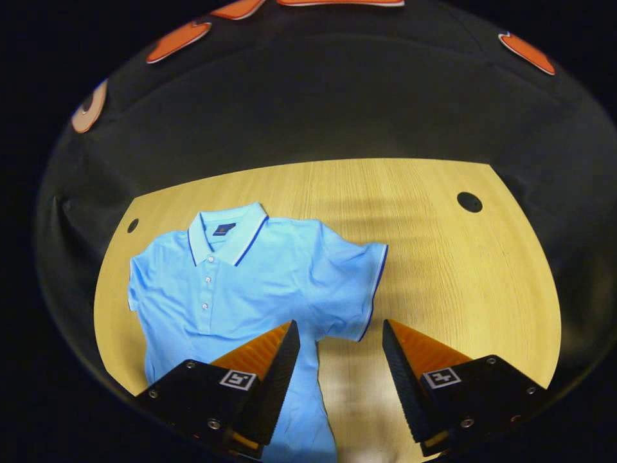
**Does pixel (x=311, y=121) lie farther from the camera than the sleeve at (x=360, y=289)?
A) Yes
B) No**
A

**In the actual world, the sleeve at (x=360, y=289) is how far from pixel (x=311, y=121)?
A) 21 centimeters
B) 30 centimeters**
B

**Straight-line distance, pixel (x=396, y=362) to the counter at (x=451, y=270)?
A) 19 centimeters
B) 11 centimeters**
A

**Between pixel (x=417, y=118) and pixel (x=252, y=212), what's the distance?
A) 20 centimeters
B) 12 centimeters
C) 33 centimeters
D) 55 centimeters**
C

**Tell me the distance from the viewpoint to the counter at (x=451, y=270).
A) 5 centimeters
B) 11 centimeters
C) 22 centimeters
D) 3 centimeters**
C

